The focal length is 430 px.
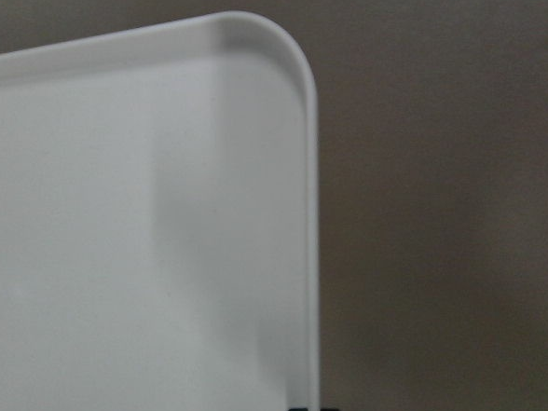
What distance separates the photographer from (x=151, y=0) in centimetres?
30.5

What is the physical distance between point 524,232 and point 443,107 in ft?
0.287

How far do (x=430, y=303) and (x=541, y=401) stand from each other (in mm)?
86

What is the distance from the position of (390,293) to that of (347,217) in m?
0.056

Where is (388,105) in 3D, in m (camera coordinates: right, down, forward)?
(0.071, -0.062, 0.266)

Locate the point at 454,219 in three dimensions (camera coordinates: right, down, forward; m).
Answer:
(0.110, 0.009, 0.263)

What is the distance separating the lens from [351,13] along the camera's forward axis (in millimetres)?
266

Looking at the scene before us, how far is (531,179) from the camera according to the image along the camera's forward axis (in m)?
0.247

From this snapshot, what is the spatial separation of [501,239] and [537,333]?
0.060 m

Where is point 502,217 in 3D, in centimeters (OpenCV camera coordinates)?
(13.6, 0.7, 25.5)

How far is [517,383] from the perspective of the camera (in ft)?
0.866

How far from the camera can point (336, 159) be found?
280 millimetres

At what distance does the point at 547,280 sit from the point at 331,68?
0.182 meters

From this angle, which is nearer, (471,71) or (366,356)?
(471,71)

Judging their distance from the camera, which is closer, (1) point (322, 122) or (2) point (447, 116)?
(2) point (447, 116)

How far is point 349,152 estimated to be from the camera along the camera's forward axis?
0.277m

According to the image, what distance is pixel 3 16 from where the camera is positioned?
13.73 inches

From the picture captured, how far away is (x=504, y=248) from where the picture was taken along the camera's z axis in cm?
25.6

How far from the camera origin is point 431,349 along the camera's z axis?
0.278 metres

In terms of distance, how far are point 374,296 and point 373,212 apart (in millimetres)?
57
